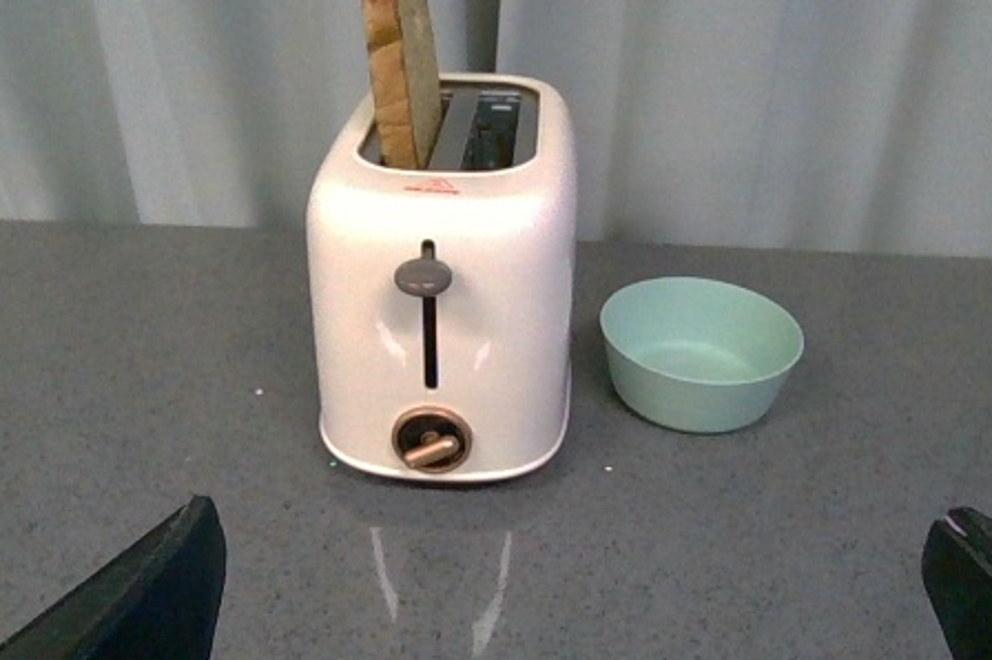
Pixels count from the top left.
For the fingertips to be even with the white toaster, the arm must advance 0.275 m.
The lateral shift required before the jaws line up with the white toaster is 0.029 m to the left.
